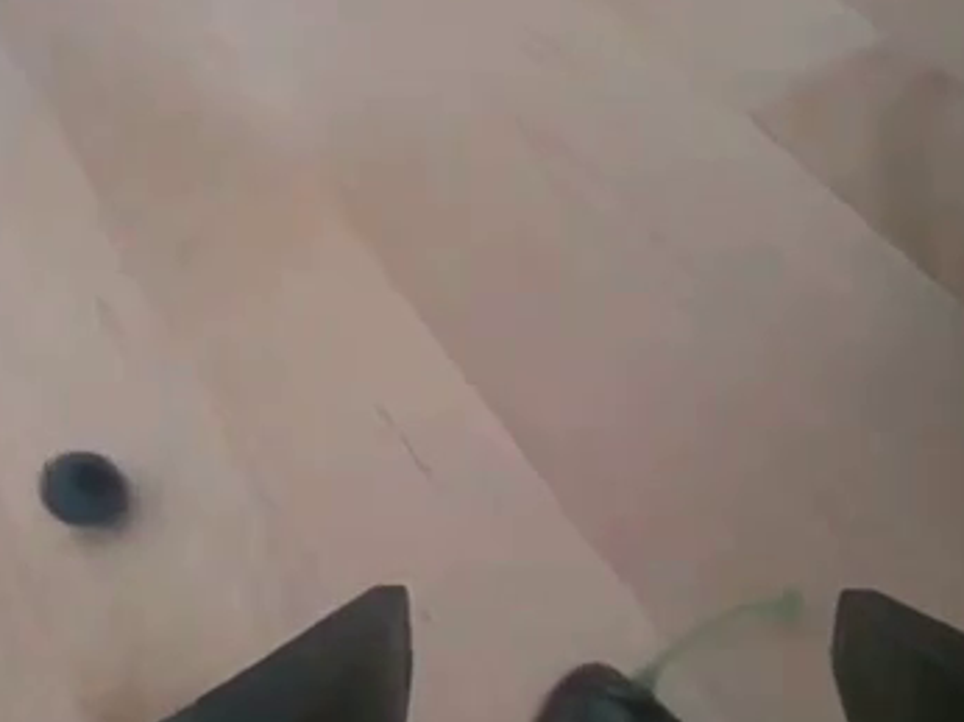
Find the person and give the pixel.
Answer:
I don't see a person.
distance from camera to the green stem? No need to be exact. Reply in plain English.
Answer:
The camera sees the green stem at a depth of 7 in.
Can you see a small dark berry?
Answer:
Yep
